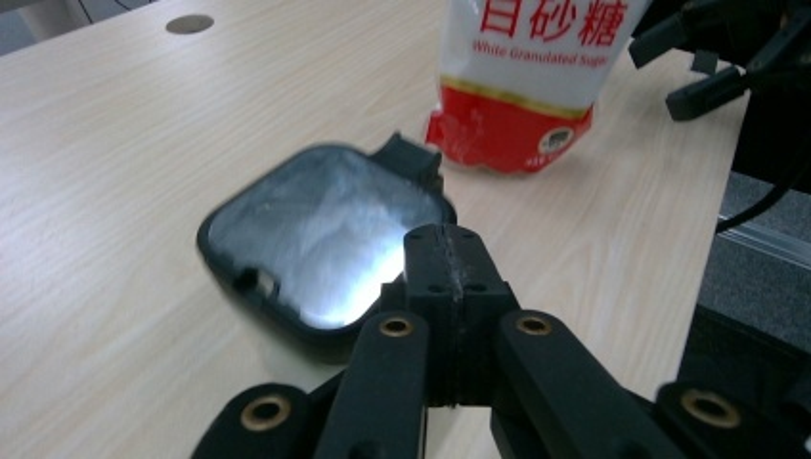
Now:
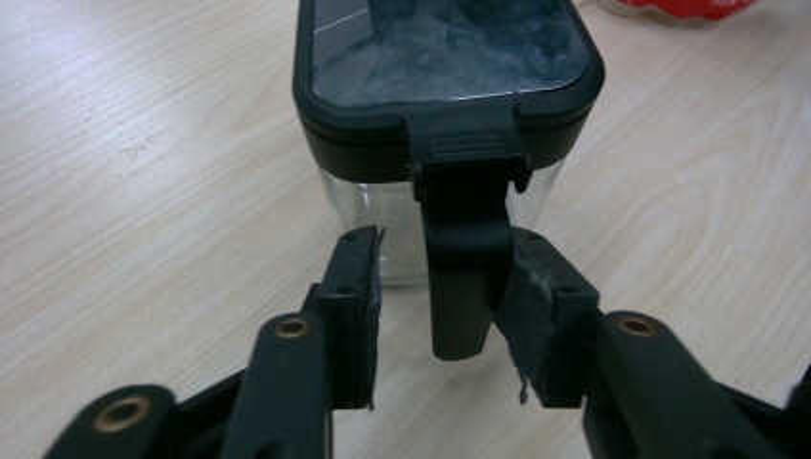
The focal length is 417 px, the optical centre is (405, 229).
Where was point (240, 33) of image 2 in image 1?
[92, 220]
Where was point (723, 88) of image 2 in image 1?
[547, 238]
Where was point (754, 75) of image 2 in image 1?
[570, 222]
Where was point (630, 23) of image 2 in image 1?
[468, 177]
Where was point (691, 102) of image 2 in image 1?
[522, 255]
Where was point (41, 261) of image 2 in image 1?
out of view
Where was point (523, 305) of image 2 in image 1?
on the gripper
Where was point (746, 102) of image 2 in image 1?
[566, 250]
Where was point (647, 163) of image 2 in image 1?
hidden
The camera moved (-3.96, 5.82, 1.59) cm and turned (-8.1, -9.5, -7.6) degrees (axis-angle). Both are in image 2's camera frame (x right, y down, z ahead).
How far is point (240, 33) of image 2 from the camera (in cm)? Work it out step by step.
Same point in image 1: (92, 220)
Lens distortion: small
Corrected for the turn = (92, 220) rotated by (8.1, 9.5, 7.6) degrees = (191, 130)
Disparity in y = 130 - 33 = 97 px
Pixels from centre = 130 - 229 = -99 px
Depth = (focal length * move down - pixels from centre * move ahead) / disparity = (417 * 5.82 - (-99) * 1.59) / 97 = (2426.94 - (-157.41)) / 97 = 2584.35 / 97 = 26.6 cm
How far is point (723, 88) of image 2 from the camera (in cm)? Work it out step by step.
Same point in image 1: (547, 238)
Lens distortion: small
Corrected for the turn = (547, 238) rotated by (8.1, 9.5, 7.6) degrees = (632, 202)
Disparity in y = 202 - 88 = 114 px
Pixels from centre = 202 - 229 = -27 px
Depth = (focal length * move down - pixels from centre * move ahead) / disparity = (417 * 5.82 - (-27) * 1.59) / 114 = (2426.94 - (-42.93)) / 114 = 2469.87 / 114 = 21.7 cm
